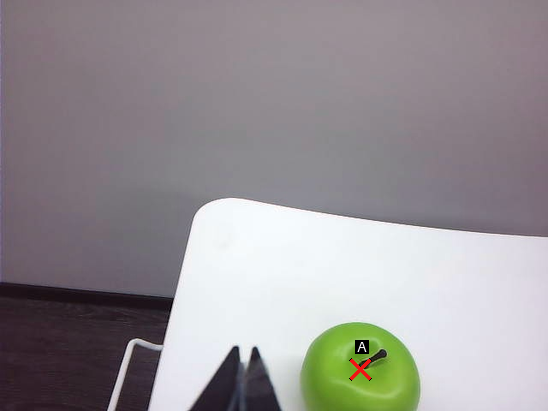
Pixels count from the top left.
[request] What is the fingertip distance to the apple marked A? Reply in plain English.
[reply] I estimate 18.0 cm.
